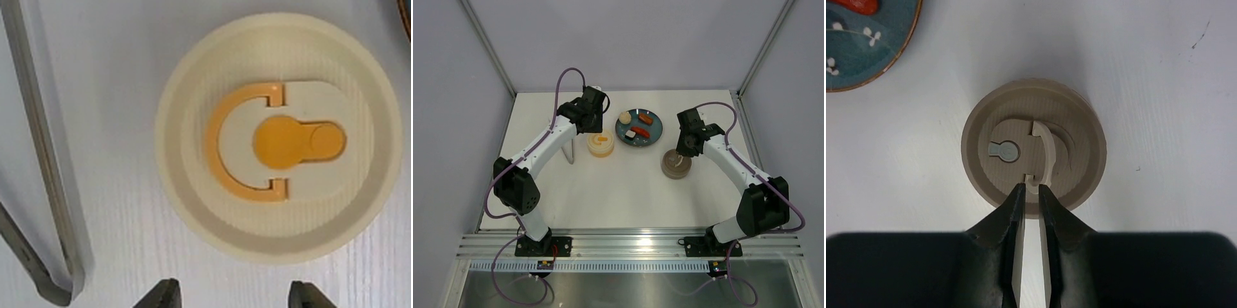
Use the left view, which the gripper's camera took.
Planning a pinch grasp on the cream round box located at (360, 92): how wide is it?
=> approximately 0.113m
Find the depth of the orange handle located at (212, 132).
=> approximately 0.258m
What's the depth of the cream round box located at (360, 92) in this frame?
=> approximately 0.258m
